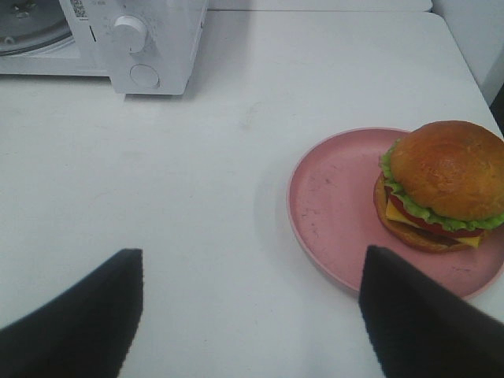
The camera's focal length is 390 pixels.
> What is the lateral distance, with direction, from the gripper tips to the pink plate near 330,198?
right by 9.0 cm
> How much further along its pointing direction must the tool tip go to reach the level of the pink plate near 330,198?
roughly 28.1 cm
